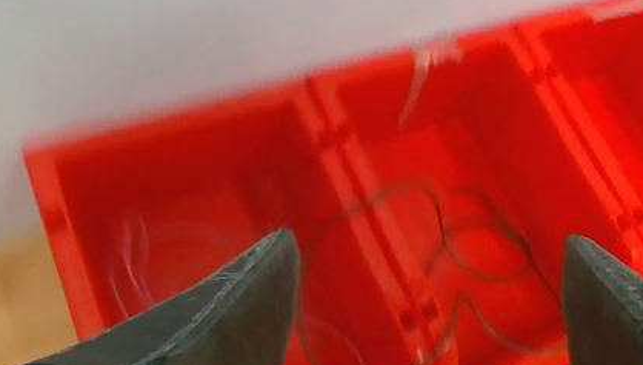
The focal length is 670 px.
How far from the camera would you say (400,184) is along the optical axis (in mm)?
385

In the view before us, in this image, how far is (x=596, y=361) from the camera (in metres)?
0.11

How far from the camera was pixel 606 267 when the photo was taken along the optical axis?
11.3cm

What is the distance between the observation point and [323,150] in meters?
0.30

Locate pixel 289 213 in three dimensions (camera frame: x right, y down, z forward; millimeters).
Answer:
(-15, 16, 355)

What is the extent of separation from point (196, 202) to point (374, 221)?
0.369ft

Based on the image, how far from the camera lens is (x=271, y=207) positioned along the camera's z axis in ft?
1.21

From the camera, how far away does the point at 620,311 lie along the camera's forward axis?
98 mm

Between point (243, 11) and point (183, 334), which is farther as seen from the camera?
point (243, 11)

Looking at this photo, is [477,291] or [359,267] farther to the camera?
[477,291]

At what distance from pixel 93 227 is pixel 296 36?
0.13m

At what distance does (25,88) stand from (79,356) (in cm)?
19.5

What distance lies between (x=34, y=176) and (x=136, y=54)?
0.209 ft

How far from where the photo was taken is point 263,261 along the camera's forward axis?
0.413 feet

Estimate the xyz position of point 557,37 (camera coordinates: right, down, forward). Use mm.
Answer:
(135, -83, 365)

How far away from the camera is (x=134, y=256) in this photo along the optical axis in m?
0.33

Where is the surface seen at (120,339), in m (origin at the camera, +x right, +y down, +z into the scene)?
(-0.026, 0.021, 0.093)

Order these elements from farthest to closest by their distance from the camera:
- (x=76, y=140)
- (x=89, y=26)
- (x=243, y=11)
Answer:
(x=76, y=140), (x=243, y=11), (x=89, y=26)

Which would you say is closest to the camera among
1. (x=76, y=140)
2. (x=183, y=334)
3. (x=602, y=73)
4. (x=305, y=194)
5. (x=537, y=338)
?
(x=183, y=334)

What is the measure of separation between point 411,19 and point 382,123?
0.244 feet

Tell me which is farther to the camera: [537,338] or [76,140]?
[537,338]

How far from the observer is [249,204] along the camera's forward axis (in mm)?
367

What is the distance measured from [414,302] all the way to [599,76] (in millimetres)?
253
